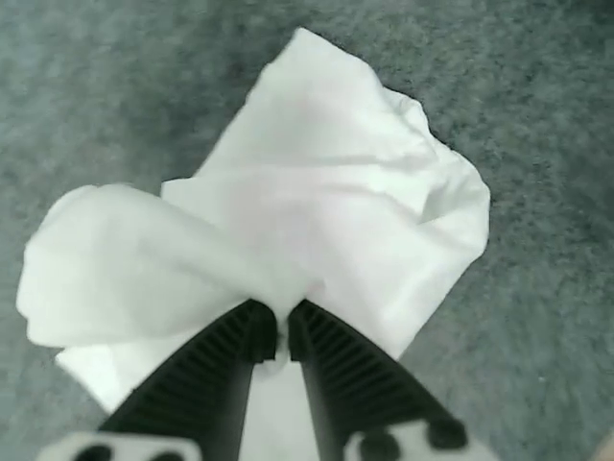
[INFO] shallower of point column 347, row 214 and point column 40, row 357: point column 347, row 214
[INFO] point column 85, row 182 range from camera (mm): 218
[INFO] point column 596, row 158 distance from viewpoint (mm): 198
[INFO] point-to-point distance point column 347, row 214–point column 85, row 182 (mm): 135
[INFO] point column 324, row 149 observed depth (mm): 194
[INFO] 3D distance between point column 375, row 297 and point column 596, row 158 (mm): 122
[INFO] point column 548, row 194–point column 40, row 357 distance (mm): 263
[INFO] point column 548, row 194 range from camera (mm): 201
